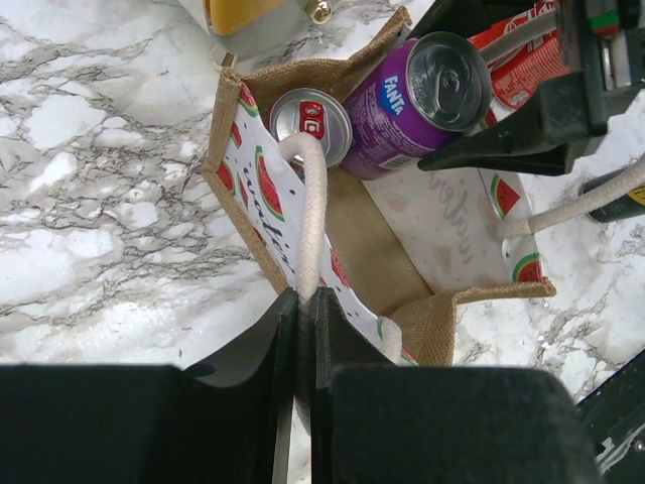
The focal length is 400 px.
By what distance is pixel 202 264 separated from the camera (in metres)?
0.333

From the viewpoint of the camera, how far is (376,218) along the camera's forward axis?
1.262 ft

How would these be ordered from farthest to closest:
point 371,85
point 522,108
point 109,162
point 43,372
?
point 109,162 > point 371,85 > point 522,108 > point 43,372

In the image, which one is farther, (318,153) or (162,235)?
(162,235)

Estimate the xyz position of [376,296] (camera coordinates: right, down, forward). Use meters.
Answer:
(0.047, 0.046, 0.371)

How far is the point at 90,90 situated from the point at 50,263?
0.147 meters

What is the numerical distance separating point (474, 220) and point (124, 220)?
27.5cm

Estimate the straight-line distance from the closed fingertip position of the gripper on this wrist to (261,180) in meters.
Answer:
0.116

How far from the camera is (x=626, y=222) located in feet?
1.637

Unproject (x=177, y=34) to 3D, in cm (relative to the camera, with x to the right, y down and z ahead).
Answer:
(-13.6, -19.4, 35.8)

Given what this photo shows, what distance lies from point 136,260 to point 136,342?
65 millimetres

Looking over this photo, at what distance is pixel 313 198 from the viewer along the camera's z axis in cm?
14.8

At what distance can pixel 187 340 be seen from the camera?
320mm

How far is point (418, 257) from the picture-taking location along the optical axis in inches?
14.56

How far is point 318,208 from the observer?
0.481 feet

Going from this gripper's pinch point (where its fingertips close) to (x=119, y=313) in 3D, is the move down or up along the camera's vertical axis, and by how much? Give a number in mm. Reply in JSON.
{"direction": "down", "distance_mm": 33}

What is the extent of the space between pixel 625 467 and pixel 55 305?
587 millimetres

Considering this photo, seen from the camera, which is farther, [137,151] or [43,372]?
[137,151]

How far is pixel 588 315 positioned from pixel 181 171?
0.467m

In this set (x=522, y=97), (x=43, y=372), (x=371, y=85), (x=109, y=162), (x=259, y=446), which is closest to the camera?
(x=43, y=372)

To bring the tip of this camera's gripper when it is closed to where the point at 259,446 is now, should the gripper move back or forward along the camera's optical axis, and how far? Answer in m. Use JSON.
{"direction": "back", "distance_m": 0.087}

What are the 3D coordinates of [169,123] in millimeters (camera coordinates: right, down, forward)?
(-137, -108, 343)

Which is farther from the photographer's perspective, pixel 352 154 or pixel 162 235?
pixel 162 235

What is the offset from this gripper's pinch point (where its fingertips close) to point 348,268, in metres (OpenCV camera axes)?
(0.028, 0.001, 0.218)

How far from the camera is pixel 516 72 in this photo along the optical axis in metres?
0.419

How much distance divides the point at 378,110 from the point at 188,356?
0.238m

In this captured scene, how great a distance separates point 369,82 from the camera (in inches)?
9.11
